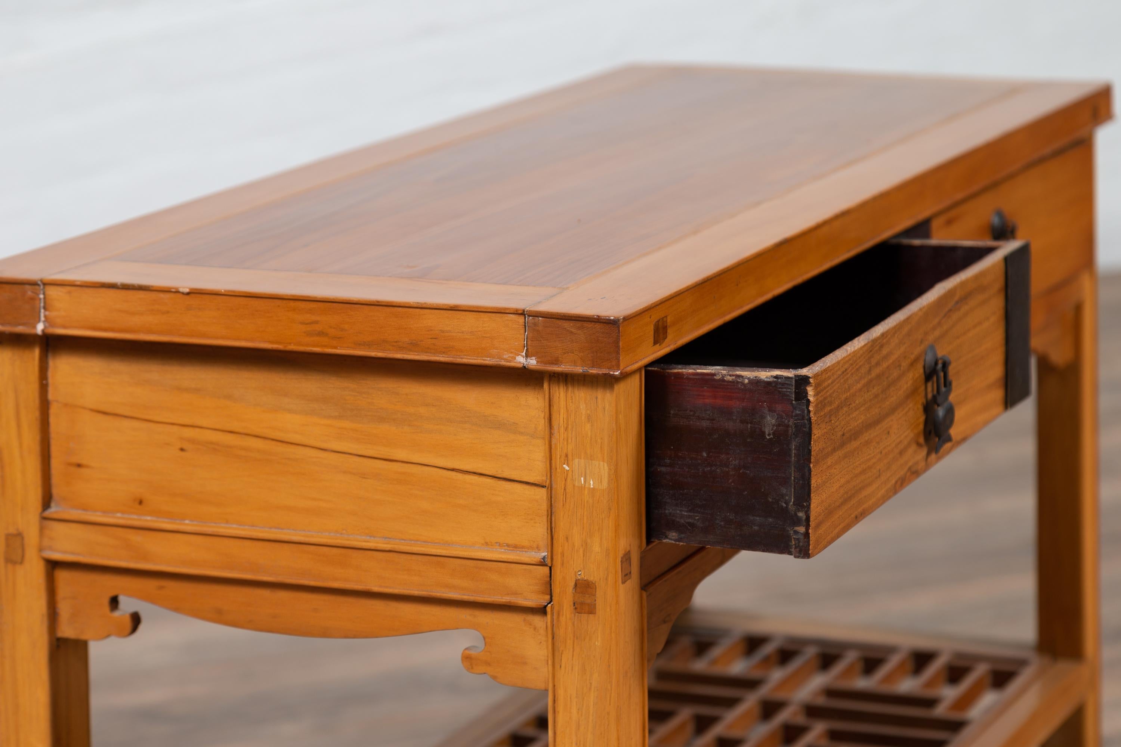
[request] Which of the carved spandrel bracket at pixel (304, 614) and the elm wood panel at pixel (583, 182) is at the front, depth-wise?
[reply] That's the carved spandrel bracket.
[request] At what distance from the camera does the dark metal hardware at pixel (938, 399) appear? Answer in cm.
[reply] About 189.8 centimetres.
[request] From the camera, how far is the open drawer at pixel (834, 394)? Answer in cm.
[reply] Roughly 169.4 centimetres from the viewpoint.
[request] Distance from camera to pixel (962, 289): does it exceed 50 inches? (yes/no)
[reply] yes
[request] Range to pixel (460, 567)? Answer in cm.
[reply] About 174.3 centimetres.
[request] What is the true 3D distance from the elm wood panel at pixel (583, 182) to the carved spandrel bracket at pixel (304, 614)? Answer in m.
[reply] Around 0.490 metres.
